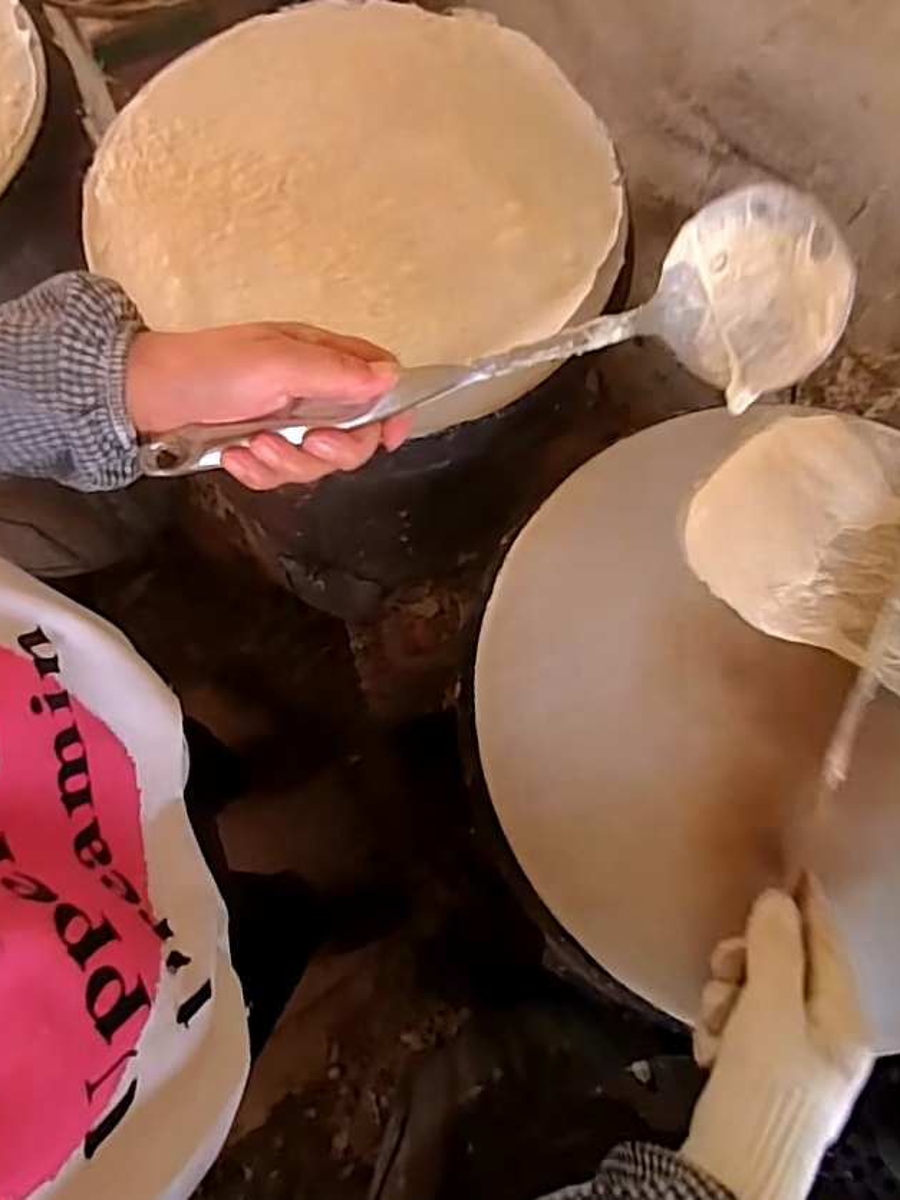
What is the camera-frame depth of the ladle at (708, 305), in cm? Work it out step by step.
Edges: (148, 475), (807, 194)
Physical span across the view ~ 33.9 cm
Span in the image = sqrt((807 - 148)**2 + (475 - 194)**2) = 716 px
Focal length ~ 800 px
Depth = focal length * physical span / span in the image = 800 * 33.9 / 716 = 37.9 cm
